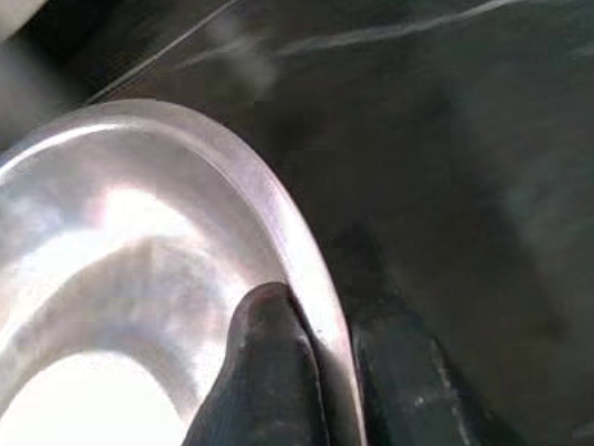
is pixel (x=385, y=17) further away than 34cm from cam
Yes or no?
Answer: No.
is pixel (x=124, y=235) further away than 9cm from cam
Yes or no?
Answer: Yes.
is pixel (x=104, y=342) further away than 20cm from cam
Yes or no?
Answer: No.
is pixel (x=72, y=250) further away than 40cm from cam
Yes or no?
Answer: No.
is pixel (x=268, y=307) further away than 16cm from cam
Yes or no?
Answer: No.
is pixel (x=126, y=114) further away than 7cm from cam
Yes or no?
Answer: Yes.
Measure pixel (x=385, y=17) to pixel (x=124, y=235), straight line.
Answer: 10.7cm.
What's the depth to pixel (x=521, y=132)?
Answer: 14.4cm.
